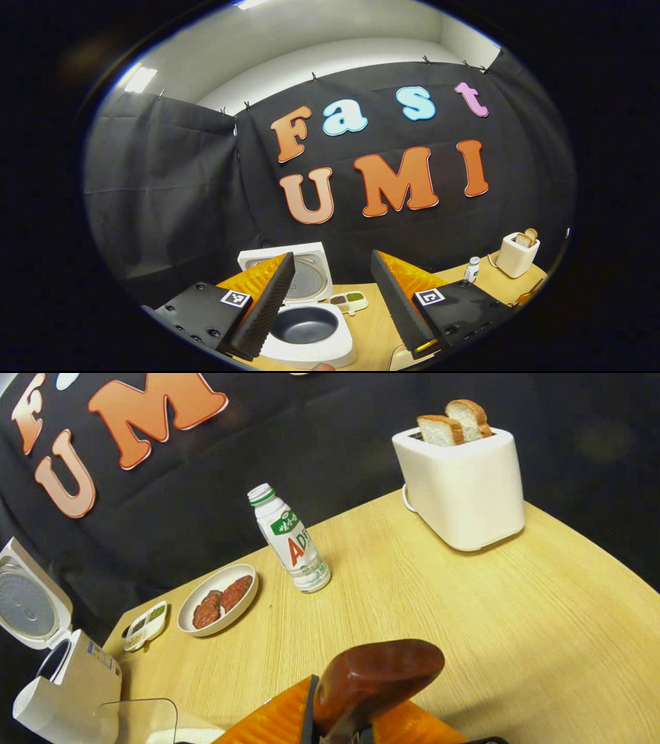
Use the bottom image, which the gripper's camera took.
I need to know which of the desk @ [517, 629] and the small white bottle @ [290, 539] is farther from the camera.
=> The small white bottle
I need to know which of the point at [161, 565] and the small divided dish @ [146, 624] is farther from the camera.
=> The point at [161, 565]
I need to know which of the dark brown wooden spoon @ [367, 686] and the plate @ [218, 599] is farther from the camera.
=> The plate
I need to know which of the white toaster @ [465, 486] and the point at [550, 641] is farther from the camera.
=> The white toaster @ [465, 486]
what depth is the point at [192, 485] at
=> Approx. 66.5 cm
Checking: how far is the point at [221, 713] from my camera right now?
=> Approx. 30.1 cm
